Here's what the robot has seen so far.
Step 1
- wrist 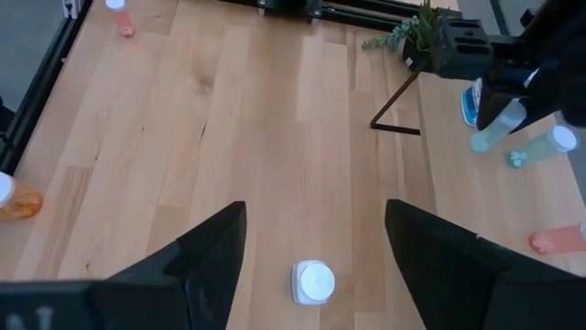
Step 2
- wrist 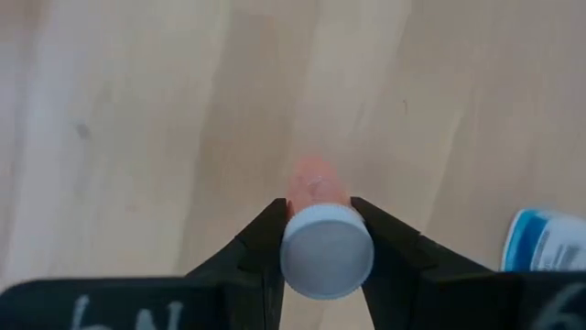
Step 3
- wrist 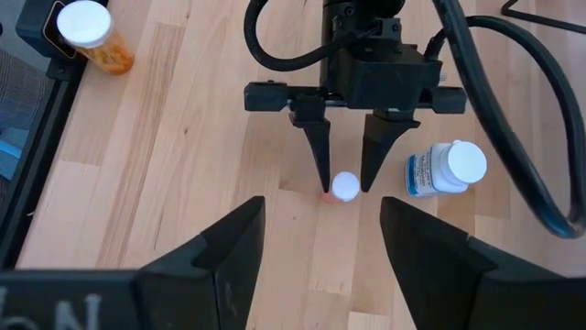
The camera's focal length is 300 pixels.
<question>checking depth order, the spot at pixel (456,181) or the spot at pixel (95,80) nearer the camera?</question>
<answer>The spot at pixel (456,181)</answer>
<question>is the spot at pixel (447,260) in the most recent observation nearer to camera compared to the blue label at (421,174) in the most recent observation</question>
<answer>Yep</answer>
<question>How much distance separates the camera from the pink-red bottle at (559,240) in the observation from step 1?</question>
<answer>Roughly 11 inches</answer>
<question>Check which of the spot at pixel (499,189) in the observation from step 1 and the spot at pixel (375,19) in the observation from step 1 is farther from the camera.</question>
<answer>The spot at pixel (375,19) in the observation from step 1</answer>
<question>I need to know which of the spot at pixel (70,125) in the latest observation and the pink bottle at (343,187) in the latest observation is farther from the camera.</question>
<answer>The spot at pixel (70,125) in the latest observation</answer>
